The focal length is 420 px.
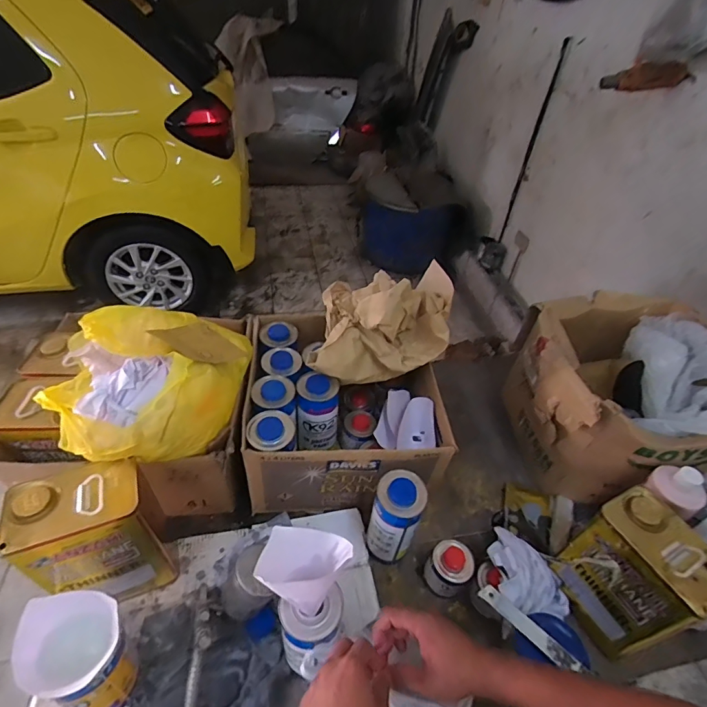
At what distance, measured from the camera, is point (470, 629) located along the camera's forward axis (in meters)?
0.736

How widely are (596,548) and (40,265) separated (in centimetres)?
229.2

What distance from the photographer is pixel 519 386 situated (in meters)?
0.992

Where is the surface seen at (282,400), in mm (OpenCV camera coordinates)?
(-136, 89, 794)

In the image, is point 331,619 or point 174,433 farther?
point 174,433

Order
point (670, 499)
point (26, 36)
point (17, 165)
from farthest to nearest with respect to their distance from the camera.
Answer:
point (17, 165) → point (26, 36) → point (670, 499)

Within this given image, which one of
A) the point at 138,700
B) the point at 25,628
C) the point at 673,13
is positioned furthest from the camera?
the point at 673,13

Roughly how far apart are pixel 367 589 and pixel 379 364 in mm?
418

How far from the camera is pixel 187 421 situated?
0.633 meters

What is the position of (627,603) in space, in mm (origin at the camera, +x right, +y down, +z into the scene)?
(415, 377, 632)

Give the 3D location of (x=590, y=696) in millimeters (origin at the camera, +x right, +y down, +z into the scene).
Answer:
(231, 334, 408)

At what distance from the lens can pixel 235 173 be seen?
191.1cm

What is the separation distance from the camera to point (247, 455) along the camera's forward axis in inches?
27.44

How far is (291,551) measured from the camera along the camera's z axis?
560 millimetres

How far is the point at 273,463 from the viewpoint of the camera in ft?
2.341

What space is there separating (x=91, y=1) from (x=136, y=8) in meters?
0.161

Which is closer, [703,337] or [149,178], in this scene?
[703,337]

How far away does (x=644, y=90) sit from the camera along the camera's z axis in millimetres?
1340

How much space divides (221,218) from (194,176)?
0.686 feet

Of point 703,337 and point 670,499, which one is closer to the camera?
point 670,499

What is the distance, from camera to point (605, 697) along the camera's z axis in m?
0.404

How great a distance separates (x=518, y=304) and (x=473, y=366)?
4.129 feet
